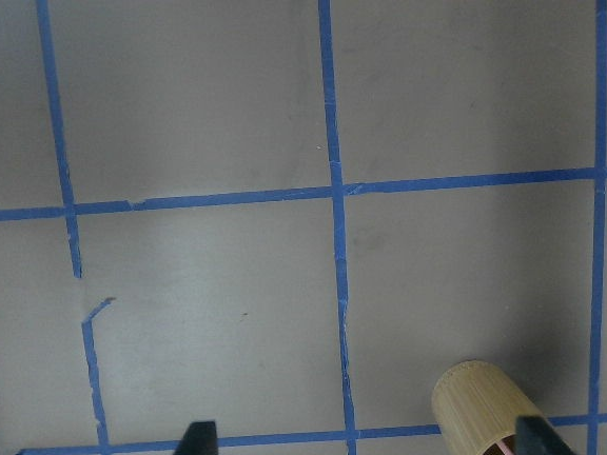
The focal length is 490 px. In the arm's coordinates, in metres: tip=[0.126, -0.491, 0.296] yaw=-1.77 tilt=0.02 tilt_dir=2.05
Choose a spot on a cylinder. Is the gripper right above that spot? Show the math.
Cylinder: pixel (483, 436)
Going straight down, the gripper lands at: (345, 282)
Error right in the image: about 0.097 m
Error up in the image: about -0.097 m
Image right, in the arm's axes = (cos(yaw), sin(yaw)) = (cos(-1.77), sin(-1.77)) = (-0.198, -0.980)
Image up, in the arm's axes = (-sin(yaw), cos(yaw)) = (0.980, -0.198)
Move = error right * image right + error up * image up = 0.097 * (-0.198, -0.980) + (-0.097) * (0.980, -0.198) = (-0.114, -0.076) m
Target = tip + move = (0.126, -0.491) + (-0.114, -0.076) = (0.012, -0.567) m
Distance to move = sqrt((-0.114)^2 + (-0.076)^2) = 0.137 m
Lined up (within 0.02 m)? 0.137 >= 0.02, so no
